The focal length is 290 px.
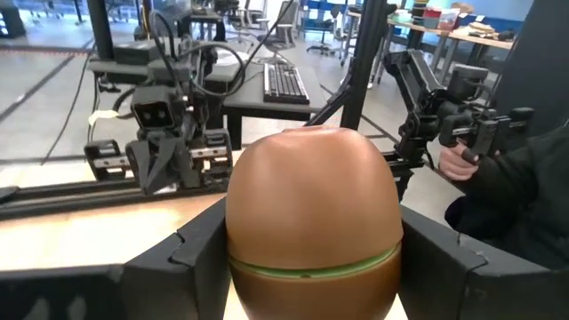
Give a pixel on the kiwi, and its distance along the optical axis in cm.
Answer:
[310, 213], 6.6 cm

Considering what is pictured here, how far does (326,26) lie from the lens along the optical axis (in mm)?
5417

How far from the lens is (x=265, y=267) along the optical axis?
69 millimetres

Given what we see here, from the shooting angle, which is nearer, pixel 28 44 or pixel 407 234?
pixel 407 234

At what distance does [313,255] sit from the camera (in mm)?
65

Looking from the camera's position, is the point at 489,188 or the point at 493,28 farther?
the point at 493,28

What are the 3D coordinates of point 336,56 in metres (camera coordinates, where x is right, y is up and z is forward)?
(0.925, 1.992, 5.360)

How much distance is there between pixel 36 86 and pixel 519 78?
435.0cm

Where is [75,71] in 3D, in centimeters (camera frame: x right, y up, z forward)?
(-275.1, 119.1, 370.1)

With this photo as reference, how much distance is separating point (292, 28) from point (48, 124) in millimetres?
3520

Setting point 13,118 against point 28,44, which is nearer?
point 13,118

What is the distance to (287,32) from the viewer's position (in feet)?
15.117

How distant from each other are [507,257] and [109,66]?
107.2 centimetres

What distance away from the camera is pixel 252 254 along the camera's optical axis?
2.76 inches

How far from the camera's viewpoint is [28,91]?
9.908 feet

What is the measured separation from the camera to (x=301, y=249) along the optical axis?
0.065 meters

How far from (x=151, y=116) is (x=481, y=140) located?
59.7cm

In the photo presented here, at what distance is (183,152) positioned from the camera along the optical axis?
1.219 feet
